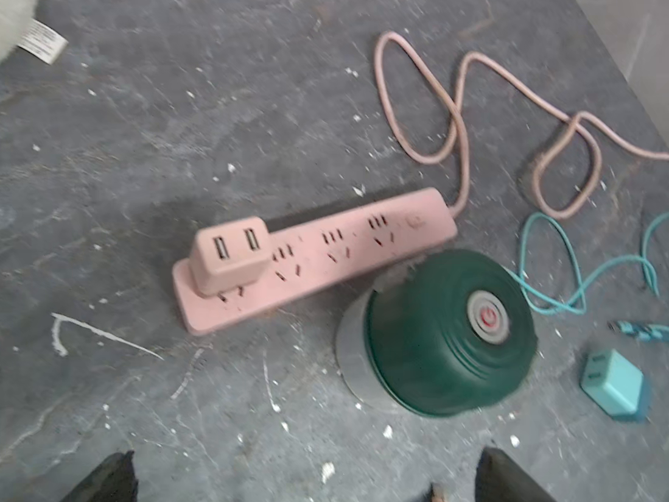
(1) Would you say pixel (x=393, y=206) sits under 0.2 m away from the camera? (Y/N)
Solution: N
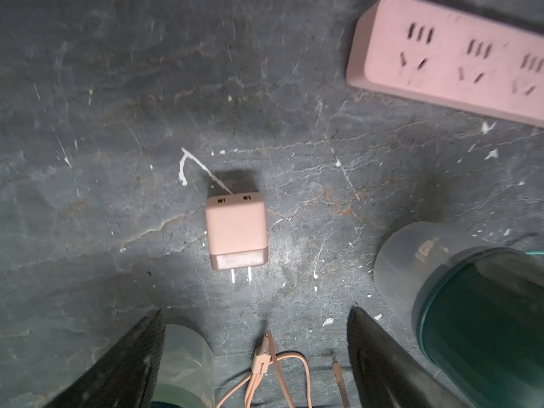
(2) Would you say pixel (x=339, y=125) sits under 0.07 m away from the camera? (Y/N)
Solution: N
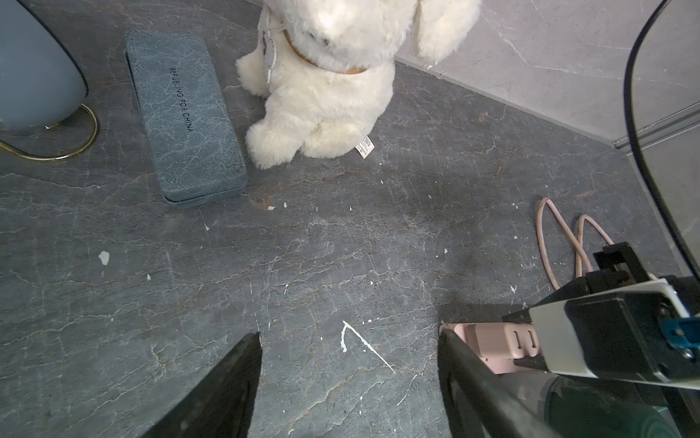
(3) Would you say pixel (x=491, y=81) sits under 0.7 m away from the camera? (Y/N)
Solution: Y
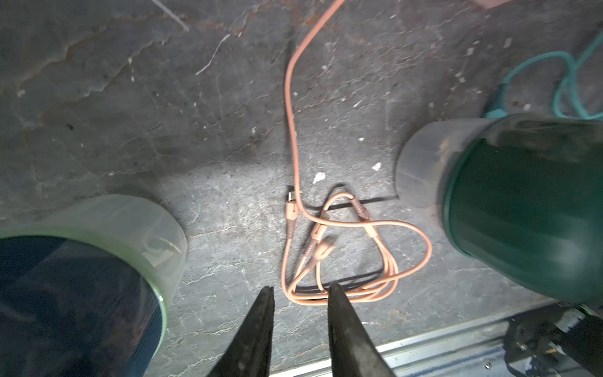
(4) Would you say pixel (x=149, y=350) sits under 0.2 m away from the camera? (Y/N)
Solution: Y
